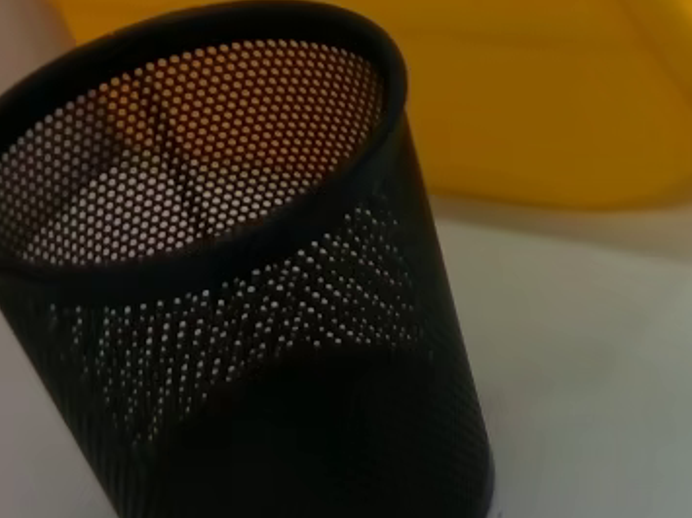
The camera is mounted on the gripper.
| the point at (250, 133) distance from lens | 25 centimeters. |
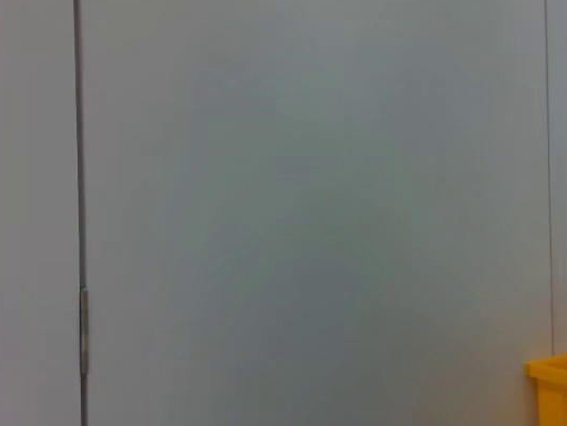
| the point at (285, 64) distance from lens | 42 centimeters. |
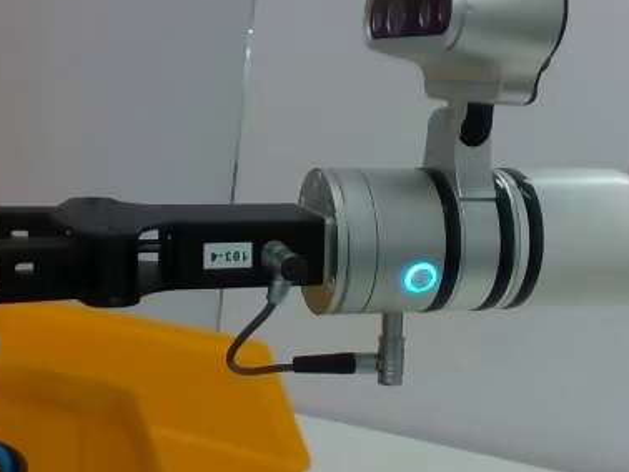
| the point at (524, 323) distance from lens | 82 centimeters. |
